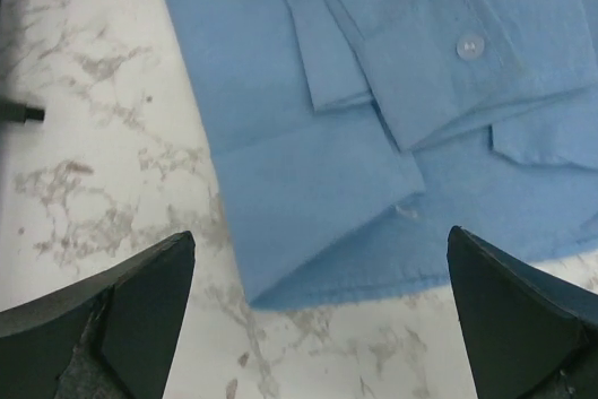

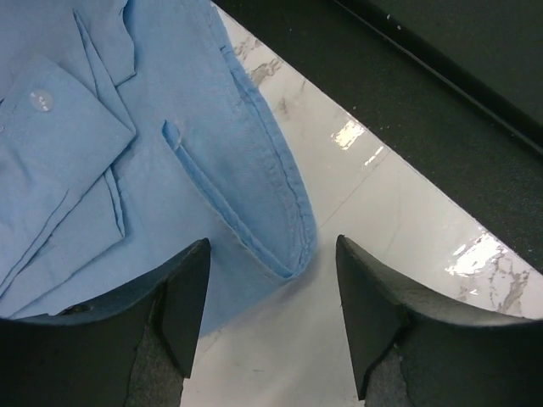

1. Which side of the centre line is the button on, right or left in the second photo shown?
left
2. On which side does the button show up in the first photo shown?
right
